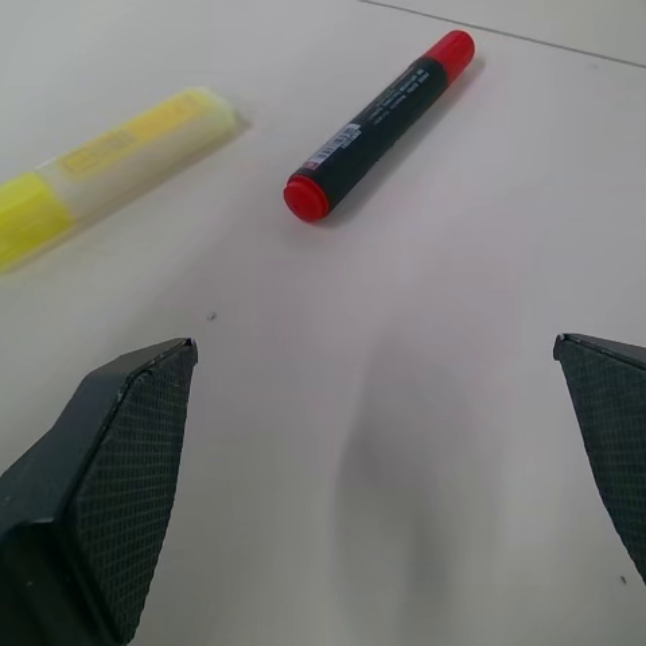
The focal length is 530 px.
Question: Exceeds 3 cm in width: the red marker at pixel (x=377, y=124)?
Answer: Nope

